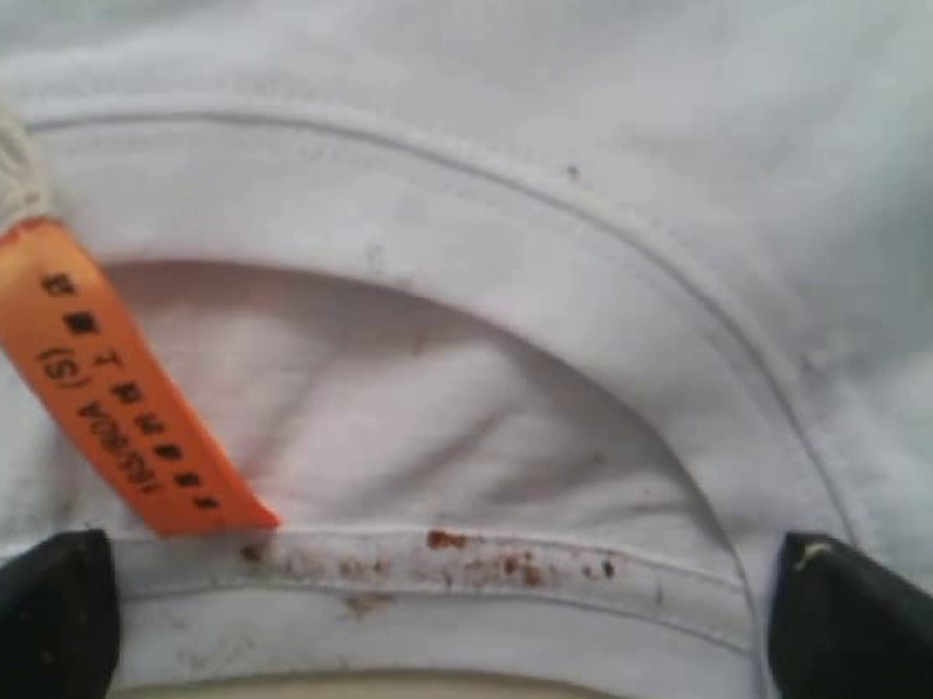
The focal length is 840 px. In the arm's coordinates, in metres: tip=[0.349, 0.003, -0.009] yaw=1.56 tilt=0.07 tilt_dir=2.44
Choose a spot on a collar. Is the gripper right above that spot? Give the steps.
Collar: at (462, 587)
Where the gripper would land: (451, 579)
Offset right in the picture: about 0.001 m
Offset up in the picture: about -0.001 m
Picture right, in the arm's axes = (cos(yaw), sin(yaw)) = (cos(1.56), sin(1.56)) = (0.011, 1.000)
Picture up, in the arm's axes = (-sin(yaw), cos(yaw)) = (-1.000, 0.011)
Move = offset right * picture right + offset up * picture up = 0.001 * (0.011, 1.000) + (-0.001) * (-1.000, 0.011) = (0.001, 0.001) m
Goal = tip + move = (0.349, 0.003) + (0.001, 0.001) = (0.350, 0.004) m
Length of the move = sqrt(0.001^2 + 0.001^2) = 0.001 m
Lined up (within 0.02 m)? 0.001 < 0.02, so yes
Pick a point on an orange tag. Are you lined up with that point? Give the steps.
Orange tag: at (110, 381)
Where the gripper would land: (451, 579)
Offset right in the picture: about -0.042 m
Offset up in the picture: about 0.035 m
Picture right, in the arm's axes = (cos(yaw), sin(yaw)) = (cos(1.56), sin(1.56)) = (0.011, 1.000)
Picture up, in the arm's axes = (-sin(yaw), cos(yaw)) = (-1.000, 0.011)
Move = offset right * picture right + offset up * picture up = -0.042 * (0.011, 1.000) + 0.035 * (-1.000, 0.011) = (-0.035, -0.042) m
Goal = tip + move = (0.349, 0.003) + (-0.035, -0.042) = (0.314, -0.039) m
Length of the move = sqrt((-0.035)^2 + (-0.042)^2) = 0.055 m
Lined up (within 0.02 m)? 0.055 >= 0.02, so no
